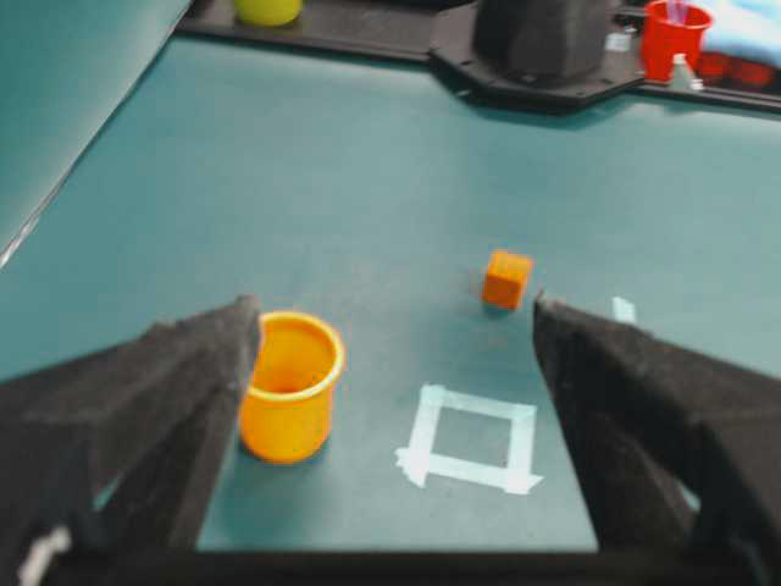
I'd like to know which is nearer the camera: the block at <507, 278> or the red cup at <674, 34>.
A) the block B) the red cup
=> A
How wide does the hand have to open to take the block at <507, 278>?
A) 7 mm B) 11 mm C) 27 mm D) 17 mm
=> C
